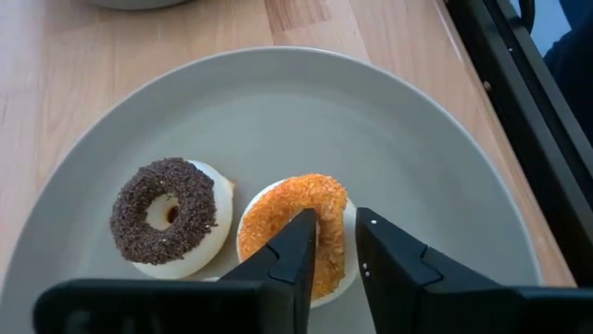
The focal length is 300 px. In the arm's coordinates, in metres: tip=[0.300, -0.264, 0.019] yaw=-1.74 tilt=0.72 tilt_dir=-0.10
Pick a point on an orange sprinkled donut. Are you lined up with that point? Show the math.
Orange sprinkled donut: pixel (269, 211)
Spot straight below the gripper: (326, 223)
Error right in the image ≈ -0.020 m
Error up in the image ≈ 0.003 m
Image right, in the arm's axes = (cos(yaw), sin(yaw)) = (cos(-1.74), sin(-1.74)) = (-0.168, -0.986)
Image up, in the arm's axes = (-sin(yaw), cos(yaw)) = (0.986, -0.168)
Move = error right × image right + error up × image up = -0.020 × (-0.168, -0.986) + 0.003 × (0.986, -0.168) = (0.006, 0.019) m
New position = tip + move = (0.300, -0.264) + (0.006, 0.019) = (0.306, -0.245) m
Distance to move = √(0.006² + 0.019²) = 0.01992 m
Lined up (within 0.02 m)? 0.01992 < 0.02, so yes
